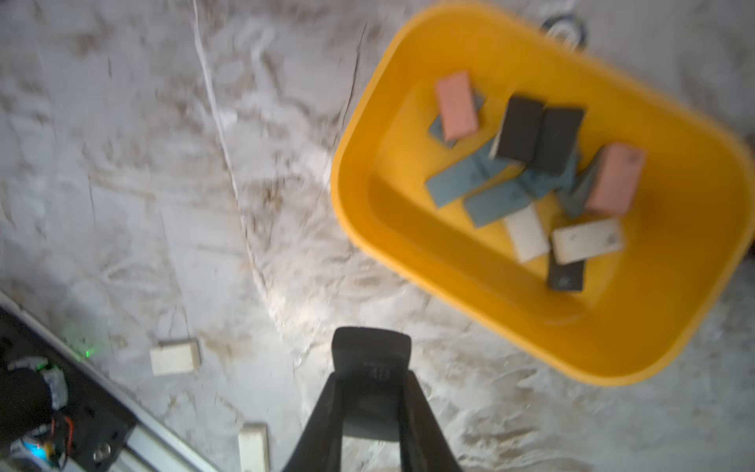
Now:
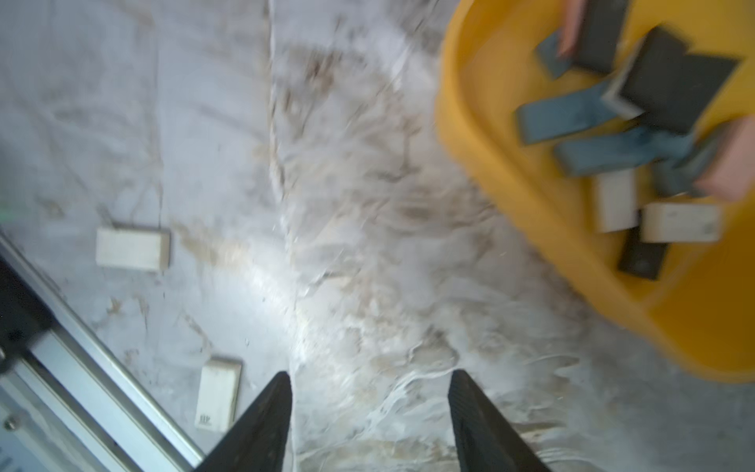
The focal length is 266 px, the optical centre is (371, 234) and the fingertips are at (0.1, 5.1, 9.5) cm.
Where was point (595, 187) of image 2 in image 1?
[506, 228]
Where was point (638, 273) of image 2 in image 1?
[563, 288]
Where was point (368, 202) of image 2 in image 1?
[329, 282]
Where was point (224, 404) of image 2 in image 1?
[258, 459]
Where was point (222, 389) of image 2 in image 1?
[254, 448]
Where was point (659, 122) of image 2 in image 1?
[540, 165]
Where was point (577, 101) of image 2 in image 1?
[470, 163]
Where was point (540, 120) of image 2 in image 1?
[444, 186]
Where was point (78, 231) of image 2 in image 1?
[138, 353]
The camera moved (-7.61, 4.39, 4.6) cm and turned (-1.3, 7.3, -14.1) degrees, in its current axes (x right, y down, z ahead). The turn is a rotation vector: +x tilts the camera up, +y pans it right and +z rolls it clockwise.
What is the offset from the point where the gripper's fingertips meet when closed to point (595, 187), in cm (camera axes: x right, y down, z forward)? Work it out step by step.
Match in image 1: (506, 228)
Lens distortion: small
Without the rotation = (506, 228) rotated by (1.3, -7.3, 14.1) degrees = (464, 250)
Shift in x = 464 − 595 = -131 px
Pixels from centre = 464 − 371 = 93 px
Depth = (focal length × move right − pixels from centre × move ahead) / shift = (266 × (-7.61) − 93 × 4.6) / (-131) = (-2024.26 − 427.8) / (-131) = -2452.06 / (-131) = 18.7 cm
Right of the camera ≈ 15.8 cm
Down from the camera ≈ -3.1 cm
From the fingertips = (right, down, depth) − fingertips = (15.8, -3.1, 18.7) − (0.1, 5.1, 9.5) = (15.7, -8.2, 9.2) cm
Would closing now pinch that exact spot? no
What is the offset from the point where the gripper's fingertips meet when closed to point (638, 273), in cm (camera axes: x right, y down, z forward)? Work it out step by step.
Match in image 1: (563, 288)
Lens distortion: small
Without the rotation = (563, 288) rotated by (1.3, -7.3, 14.1) degrees = (499, 316)
Shift in x = 499 − 638 = -139 px
Pixels from centre = 499 − 371 = 128 px
Depth = (focal length × move right − pixels from centre × move ahead) / shift = (266 × (-7.61) − 128 × 4.6) / (-139) = (-2024.26 − 588.8) / (-139) = -2613.06 / (-139) = 18.8 cm
Right of the camera ≈ 18.9 cm
Down from the camera ≈ 2.6 cm
From the fingertips = (right, down, depth) − fingertips = (18.9, 2.6, 18.8) − (0.1, 5.1, 9.5) = (18.8, -2.5, 9.3) cm
Would closing now pinch that exact spot? no
